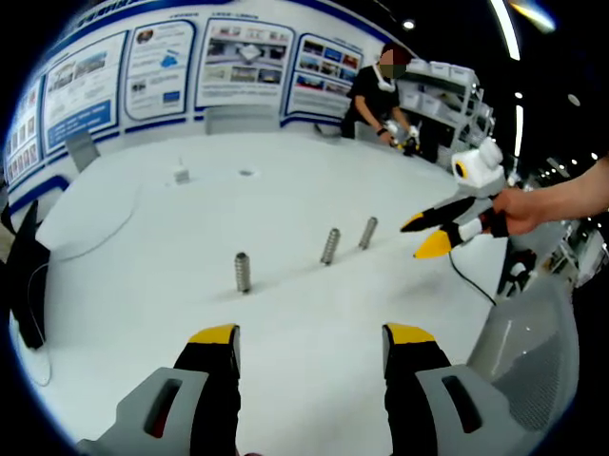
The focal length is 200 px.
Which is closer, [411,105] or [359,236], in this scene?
[359,236]

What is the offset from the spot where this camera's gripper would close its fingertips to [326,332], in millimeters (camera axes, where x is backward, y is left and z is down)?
(-87, -17, 50)

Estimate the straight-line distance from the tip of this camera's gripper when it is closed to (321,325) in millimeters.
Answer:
104

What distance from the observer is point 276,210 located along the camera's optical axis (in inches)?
14.93

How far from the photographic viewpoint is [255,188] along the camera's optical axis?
1.432 ft

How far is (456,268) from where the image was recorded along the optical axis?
1.071 feet

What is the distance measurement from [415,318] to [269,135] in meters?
1.020

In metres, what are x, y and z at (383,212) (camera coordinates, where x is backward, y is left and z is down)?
(-0.457, -0.178, -0.049)

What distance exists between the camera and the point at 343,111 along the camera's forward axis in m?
2.382

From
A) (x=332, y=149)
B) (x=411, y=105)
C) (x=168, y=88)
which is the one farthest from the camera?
(x=411, y=105)

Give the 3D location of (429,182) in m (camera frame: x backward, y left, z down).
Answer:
(-0.830, -0.587, -0.242)

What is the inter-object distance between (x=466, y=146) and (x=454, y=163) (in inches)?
117.65

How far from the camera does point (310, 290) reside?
24.7cm

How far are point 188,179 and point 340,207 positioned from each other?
1.169 ft

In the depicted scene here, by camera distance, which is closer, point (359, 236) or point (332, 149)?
point (359, 236)

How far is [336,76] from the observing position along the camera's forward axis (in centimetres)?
197.0

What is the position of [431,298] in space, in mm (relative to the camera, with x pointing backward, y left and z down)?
(-260, -192, 103)

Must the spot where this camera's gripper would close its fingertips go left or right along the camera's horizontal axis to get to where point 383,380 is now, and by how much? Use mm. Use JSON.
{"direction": "right", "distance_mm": 76}

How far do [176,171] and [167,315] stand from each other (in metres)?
0.335

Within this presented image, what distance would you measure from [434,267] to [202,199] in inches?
18.52

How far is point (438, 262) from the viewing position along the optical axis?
336 millimetres

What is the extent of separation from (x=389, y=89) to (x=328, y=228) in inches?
55.25

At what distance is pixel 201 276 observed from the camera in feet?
0.748

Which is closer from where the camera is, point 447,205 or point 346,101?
point 447,205

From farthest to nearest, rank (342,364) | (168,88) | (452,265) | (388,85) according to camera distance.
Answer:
(168,88), (388,85), (452,265), (342,364)

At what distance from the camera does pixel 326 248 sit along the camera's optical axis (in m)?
0.275

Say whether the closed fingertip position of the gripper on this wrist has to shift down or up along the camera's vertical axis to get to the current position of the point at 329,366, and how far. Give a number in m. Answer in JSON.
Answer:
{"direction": "down", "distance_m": 0.075}
